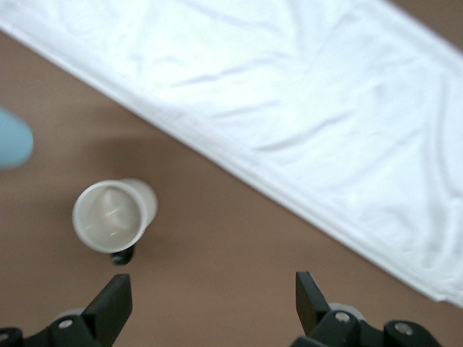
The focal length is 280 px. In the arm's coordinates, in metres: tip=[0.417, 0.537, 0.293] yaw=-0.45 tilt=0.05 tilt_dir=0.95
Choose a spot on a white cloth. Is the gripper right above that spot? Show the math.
White cloth: pixel (327, 101)
Where the gripper would land: (223, 199)
Error right in the picture: about 0.165 m
Error up in the picture: about 0.154 m
Picture right, in the arm's axes = (cos(yaw), sin(yaw)) = (cos(-0.45), sin(-0.45)) = (0.900, -0.435)
Picture up, in the arm's axes = (-sin(yaw), cos(yaw)) = (0.435, 0.900)
Move = error right * picture right + error up * picture up = 0.165 * (0.900, -0.435) + 0.154 * (0.435, 0.900) = (0.215, 0.067) m
Goal = tip + move = (0.417, 0.537) + (0.215, 0.067) = (0.632, 0.604) m
Distance to move = sqrt(0.215^2 + 0.067^2) = 0.225 m
Lined up (within 0.02 m)? 0.225 >= 0.02, so no
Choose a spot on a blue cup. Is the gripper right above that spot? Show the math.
Blue cup: pixel (17, 140)
Where the gripper would land: (223, 199)
Error right in the picture: about -0.289 m
Error up in the picture: about 0.095 m
Picture right, in the arm's axes = (cos(yaw), sin(yaw)) = (cos(-0.45), sin(-0.45)) = (0.900, -0.435)
Picture up, in the arm's axes = (-sin(yaw), cos(yaw)) = (0.435, 0.900)
Move = error right * picture right + error up * picture up = -0.289 * (0.900, -0.435) + 0.095 * (0.435, 0.900) = (-0.219, 0.211) m
Goal = tip + move = (0.417, 0.537) + (-0.219, 0.211) = (0.198, 0.748) m
Distance to move = sqrt((-0.219)^2 + 0.211^2) = 0.304 m
Lined up (within 0.02 m)? 0.304 >= 0.02, so no
